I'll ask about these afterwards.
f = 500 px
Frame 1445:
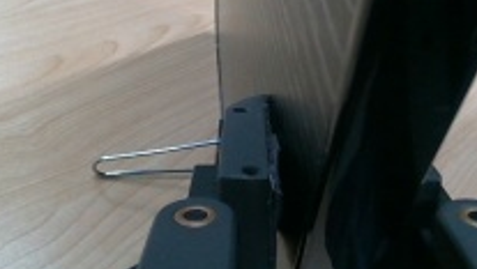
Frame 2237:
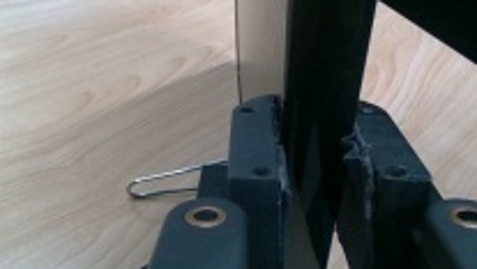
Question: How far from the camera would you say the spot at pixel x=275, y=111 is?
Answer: 10.3 cm

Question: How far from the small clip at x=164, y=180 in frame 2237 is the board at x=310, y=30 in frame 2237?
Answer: 24.4 cm

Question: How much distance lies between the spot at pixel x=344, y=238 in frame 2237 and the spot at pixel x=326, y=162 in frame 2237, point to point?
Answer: 1.5 cm

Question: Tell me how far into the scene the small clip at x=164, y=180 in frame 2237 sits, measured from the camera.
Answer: 31.3 cm

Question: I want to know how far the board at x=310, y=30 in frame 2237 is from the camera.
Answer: 8.1 cm

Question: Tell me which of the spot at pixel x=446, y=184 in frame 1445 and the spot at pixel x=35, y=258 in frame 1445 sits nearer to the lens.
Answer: the spot at pixel x=35, y=258 in frame 1445

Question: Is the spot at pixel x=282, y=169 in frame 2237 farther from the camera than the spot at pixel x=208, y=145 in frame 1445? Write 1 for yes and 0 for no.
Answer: 0

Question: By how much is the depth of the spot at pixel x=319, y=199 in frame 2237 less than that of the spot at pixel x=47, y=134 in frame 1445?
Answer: 18.2 cm

